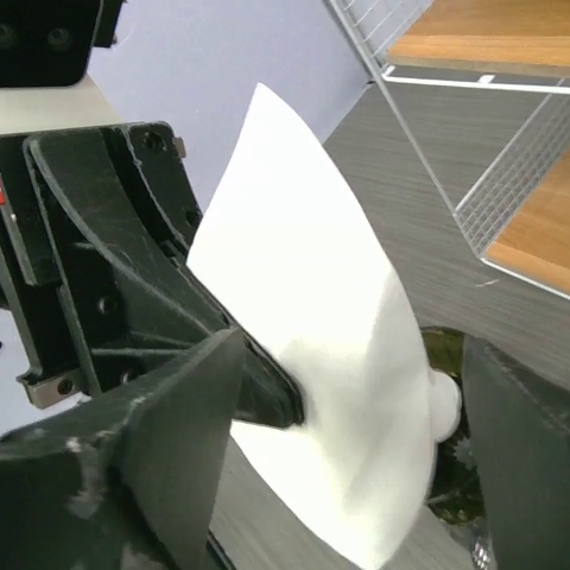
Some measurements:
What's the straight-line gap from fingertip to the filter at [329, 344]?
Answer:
It measures 0.6 cm.
